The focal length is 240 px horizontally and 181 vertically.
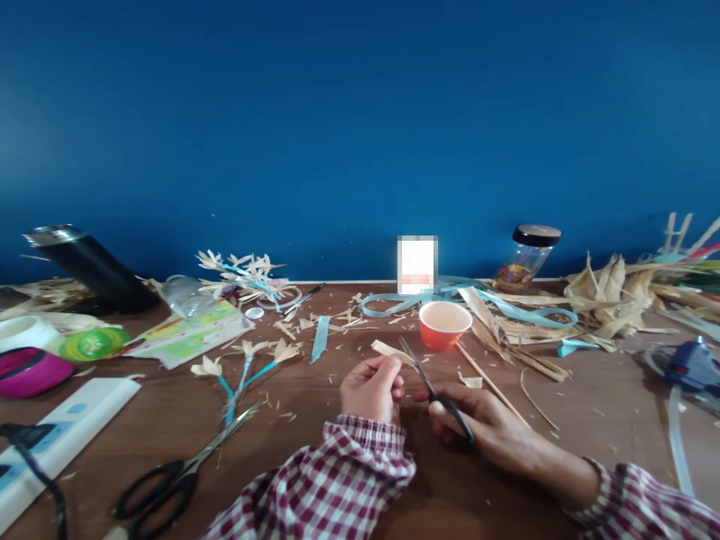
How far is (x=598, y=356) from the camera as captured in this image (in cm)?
33.5

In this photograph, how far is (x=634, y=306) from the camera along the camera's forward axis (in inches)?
13.69

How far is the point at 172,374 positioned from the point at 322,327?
8.91 inches

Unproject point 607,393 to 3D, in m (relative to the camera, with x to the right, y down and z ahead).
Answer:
(0.330, 0.218, 0.285)

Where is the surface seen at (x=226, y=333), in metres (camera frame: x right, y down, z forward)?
(-0.225, 0.144, 0.416)

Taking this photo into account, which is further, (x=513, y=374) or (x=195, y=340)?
(x=195, y=340)

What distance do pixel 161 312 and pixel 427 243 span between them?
1.831 feet

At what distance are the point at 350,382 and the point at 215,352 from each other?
0.820 ft

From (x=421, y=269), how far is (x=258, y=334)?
1.109 ft

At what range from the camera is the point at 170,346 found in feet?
1.32

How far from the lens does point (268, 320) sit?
18.01 inches

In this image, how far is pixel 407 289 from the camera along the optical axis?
467mm

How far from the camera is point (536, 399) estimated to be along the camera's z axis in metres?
0.29

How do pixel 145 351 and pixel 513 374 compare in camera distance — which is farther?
pixel 145 351

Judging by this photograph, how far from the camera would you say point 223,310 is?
0.47 m

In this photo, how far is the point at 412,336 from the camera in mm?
393

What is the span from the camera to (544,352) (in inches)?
13.63

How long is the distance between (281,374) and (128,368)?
0.772ft

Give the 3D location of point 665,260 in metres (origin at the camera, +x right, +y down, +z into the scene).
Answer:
(0.599, -0.025, 0.416)

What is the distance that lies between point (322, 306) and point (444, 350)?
9.88 inches
